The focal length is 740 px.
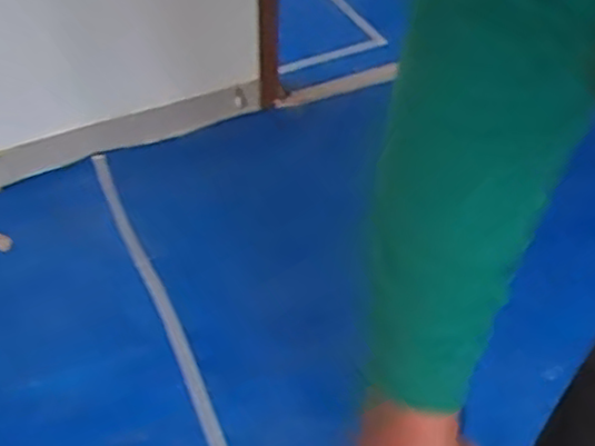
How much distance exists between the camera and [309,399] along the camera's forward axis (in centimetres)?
124.7

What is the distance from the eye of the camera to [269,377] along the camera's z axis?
1.28 m

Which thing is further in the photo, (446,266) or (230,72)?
(230,72)

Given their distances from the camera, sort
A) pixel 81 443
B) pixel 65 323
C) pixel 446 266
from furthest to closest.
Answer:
pixel 65 323 > pixel 81 443 > pixel 446 266

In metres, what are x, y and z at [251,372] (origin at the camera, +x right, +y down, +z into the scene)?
(-0.079, 0.256, 1.280)

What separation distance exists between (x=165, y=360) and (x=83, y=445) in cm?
19.9

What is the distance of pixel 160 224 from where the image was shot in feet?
4.89

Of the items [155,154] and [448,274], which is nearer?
[448,274]

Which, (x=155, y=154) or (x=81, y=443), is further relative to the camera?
(x=155, y=154)

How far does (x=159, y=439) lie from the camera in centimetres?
117.4

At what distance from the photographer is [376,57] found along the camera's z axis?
5.943 feet

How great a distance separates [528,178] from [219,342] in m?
1.01

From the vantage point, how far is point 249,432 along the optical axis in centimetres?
120.4

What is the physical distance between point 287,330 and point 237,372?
122 millimetres

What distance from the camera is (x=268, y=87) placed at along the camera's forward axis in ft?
5.58

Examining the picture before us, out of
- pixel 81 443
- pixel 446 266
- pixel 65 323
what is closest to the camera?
pixel 446 266

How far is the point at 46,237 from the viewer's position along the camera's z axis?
1456 millimetres

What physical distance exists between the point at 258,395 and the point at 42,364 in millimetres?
375

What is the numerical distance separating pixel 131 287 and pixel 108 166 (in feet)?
1.05

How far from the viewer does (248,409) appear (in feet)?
4.04

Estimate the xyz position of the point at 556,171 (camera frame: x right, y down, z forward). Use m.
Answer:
(0.126, -0.025, 0.380)

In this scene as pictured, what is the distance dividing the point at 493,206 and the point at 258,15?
1.27 m

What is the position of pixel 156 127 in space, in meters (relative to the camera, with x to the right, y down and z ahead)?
(-0.310, -0.210, 1.612)
